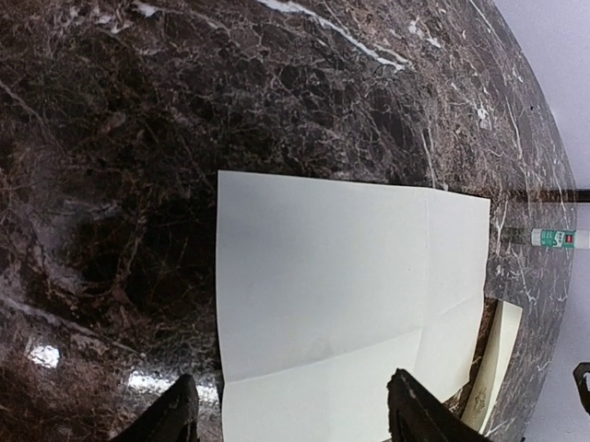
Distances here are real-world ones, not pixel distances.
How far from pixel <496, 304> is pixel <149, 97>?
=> 0.358 metres
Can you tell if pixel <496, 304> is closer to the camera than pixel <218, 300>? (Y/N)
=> N
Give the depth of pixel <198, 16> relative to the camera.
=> 0.120 metres
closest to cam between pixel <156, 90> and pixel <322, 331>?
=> pixel <156, 90>
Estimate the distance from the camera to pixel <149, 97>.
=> 0.113 metres
